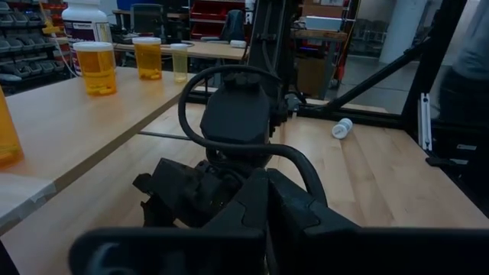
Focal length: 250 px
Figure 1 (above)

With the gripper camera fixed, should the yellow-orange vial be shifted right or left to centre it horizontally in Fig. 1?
right
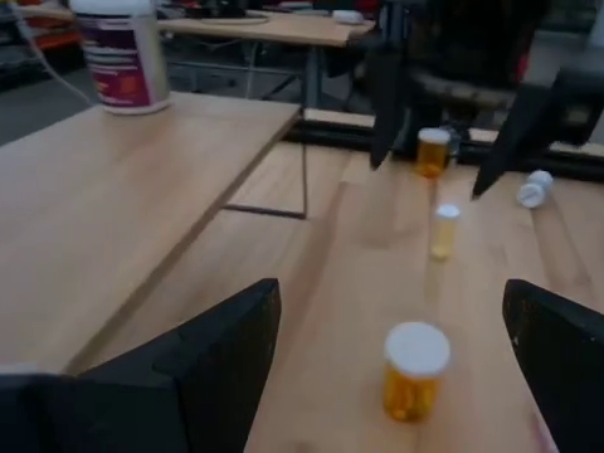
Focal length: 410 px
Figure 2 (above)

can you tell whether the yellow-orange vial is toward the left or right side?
right
